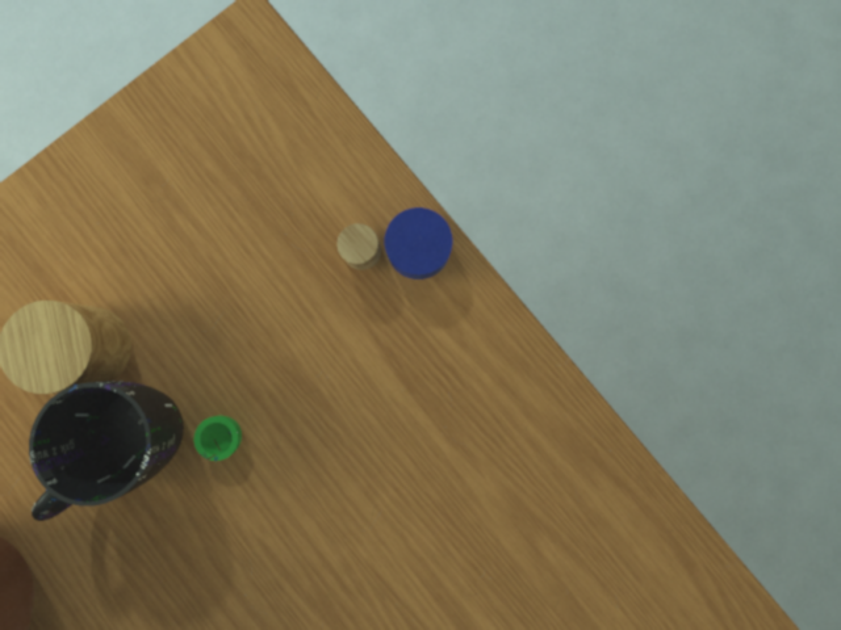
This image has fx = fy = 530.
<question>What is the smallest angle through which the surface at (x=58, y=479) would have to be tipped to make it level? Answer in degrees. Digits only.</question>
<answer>89</answer>
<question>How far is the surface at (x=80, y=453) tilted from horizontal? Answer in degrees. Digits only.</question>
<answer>82</answer>
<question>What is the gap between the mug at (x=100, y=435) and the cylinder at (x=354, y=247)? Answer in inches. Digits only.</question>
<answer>6.2</answer>
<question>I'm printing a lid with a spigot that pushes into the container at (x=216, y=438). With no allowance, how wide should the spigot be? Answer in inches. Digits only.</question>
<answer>0.9</answer>
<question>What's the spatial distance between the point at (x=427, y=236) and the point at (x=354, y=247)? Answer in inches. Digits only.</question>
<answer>2.0</answer>
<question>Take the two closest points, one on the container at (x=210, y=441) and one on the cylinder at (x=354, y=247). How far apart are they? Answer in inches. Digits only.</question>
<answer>5.5</answer>
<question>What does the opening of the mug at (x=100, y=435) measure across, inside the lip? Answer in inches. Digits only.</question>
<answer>2.8</answer>
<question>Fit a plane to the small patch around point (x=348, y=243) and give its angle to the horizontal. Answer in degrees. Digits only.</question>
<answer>0</answer>
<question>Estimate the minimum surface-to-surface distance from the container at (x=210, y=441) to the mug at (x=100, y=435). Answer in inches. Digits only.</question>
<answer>0.4</answer>
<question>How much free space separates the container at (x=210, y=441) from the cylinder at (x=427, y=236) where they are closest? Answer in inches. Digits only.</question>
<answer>6.3</answer>
